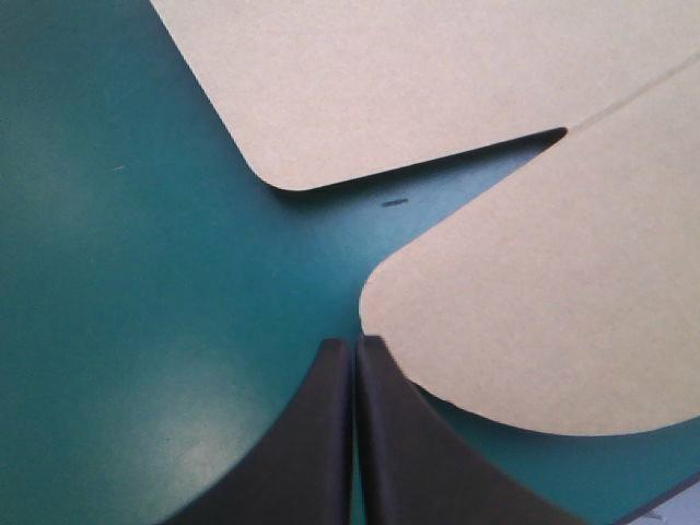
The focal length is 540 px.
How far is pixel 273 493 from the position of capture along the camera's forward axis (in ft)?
0.211

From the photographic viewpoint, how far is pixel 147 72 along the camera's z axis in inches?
8.36

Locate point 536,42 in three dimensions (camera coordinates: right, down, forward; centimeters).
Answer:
(6.8, -6.9, 19.5)

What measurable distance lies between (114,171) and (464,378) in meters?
0.149

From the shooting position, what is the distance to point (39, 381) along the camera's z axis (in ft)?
0.655

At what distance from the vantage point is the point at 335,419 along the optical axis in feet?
0.274

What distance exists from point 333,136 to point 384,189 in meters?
0.027

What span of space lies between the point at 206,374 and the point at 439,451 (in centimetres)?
13.6

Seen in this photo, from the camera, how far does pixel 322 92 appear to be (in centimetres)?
20.0

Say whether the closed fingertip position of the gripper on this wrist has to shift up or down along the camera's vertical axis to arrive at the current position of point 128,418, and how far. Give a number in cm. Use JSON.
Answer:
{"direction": "down", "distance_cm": 3.4}

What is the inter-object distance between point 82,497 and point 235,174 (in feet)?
0.414

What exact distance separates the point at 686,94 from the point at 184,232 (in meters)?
0.183

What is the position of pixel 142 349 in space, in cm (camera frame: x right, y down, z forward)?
(-7.4, 4.1, 19.7)

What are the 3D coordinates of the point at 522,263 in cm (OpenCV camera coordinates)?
(5.7, 0.9, 17.7)

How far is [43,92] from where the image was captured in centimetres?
21.6

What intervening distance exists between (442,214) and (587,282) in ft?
0.170

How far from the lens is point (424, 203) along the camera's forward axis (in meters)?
0.193

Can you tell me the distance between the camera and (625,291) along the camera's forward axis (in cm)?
17.1

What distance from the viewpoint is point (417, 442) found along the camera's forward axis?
7.6cm

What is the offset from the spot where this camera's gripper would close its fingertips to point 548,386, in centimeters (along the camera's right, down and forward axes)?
(6.0, 1.4, 4.5)

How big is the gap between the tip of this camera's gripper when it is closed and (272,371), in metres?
0.078

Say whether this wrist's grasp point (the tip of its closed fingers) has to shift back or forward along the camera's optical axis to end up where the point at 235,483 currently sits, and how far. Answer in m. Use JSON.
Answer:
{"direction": "back", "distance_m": 0.053}
